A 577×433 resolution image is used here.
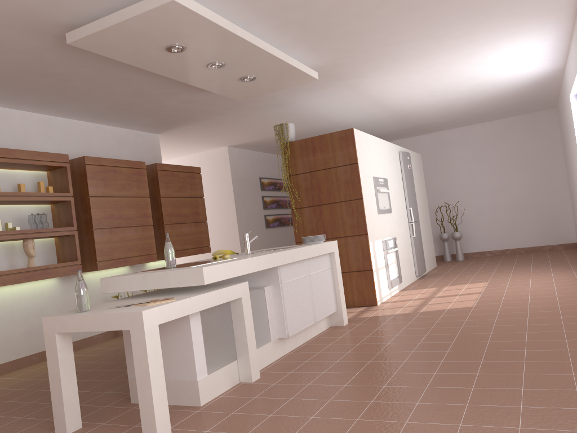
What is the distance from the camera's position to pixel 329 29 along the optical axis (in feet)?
13.1

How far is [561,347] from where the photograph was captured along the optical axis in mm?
3126

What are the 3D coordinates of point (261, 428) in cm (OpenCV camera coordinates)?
(-13, 104, 244)

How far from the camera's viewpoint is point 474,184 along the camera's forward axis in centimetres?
948

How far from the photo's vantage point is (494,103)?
7.74 metres

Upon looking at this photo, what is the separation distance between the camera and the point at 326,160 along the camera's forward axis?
226 inches

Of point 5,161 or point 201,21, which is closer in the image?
point 201,21

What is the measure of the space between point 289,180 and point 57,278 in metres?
2.74

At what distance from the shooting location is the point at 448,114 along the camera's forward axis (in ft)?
26.8

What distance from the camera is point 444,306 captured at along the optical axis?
4982 mm

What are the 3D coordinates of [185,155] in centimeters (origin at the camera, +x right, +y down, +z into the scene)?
(-181, -106, 874)

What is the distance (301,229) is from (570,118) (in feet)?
12.5

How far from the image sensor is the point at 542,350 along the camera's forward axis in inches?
122

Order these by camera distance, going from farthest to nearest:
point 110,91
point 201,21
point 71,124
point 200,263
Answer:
point 71,124
point 110,91
point 200,263
point 201,21

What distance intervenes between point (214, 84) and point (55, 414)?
9.76 feet

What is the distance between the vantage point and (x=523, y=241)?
9137 millimetres

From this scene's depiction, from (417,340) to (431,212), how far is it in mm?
6427

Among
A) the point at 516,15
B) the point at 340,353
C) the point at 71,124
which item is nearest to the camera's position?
the point at 340,353

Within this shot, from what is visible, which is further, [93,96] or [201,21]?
[93,96]

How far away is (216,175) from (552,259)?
18.0 ft

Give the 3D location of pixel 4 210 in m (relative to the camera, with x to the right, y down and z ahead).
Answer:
(-2.64, -0.06, 4.65)

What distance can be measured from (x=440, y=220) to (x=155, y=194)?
586 cm
